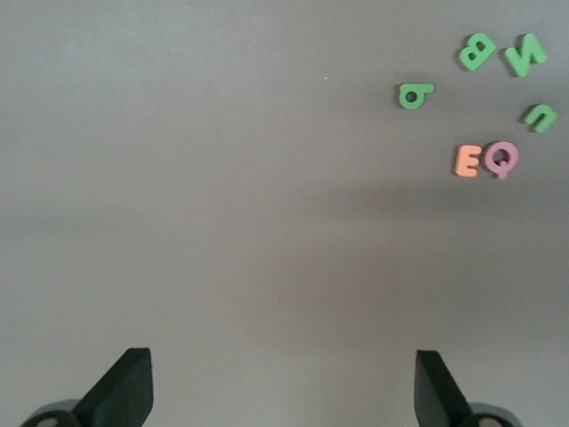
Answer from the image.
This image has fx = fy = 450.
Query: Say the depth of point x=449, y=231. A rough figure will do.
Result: 0.47 m.
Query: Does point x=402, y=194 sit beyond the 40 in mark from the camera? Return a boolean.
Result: False
